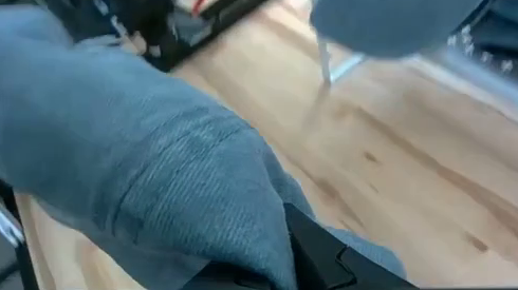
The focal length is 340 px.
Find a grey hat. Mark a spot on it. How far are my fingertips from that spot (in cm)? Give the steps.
Where the fingertips would meet: pixel (281, 220), depth: about 10.9 cm
Grey hat: pixel (390, 16), depth: about 28.2 cm
Ahead = object depth - fingertip depth = 28.2 - 10.9 = 17.3 cm
Right of the fingertips: about 10.7 cm
Down from the fingertips: about -14.0 cm
Total distance = sqrt(ahead^2 + right^2 + down^2) = sqrt(17.3^2 + 10.7^2 + (-14.0)^2) = 24.7 cm
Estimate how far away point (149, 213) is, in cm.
8.2
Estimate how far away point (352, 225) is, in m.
0.393
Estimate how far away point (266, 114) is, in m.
0.512
